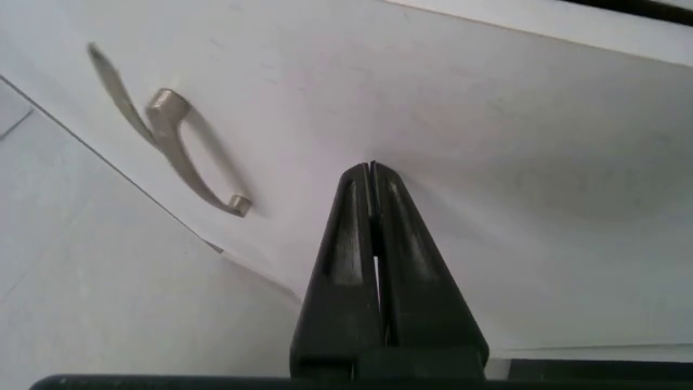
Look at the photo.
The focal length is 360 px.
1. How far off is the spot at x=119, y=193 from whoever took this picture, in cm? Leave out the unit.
92.2
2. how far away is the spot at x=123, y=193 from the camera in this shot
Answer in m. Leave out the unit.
0.923
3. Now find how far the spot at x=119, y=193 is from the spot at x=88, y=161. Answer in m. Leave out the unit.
0.147
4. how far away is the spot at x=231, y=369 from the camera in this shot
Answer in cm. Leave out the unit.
74.2
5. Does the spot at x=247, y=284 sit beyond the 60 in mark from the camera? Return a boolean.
false
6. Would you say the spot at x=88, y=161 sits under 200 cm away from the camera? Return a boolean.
true
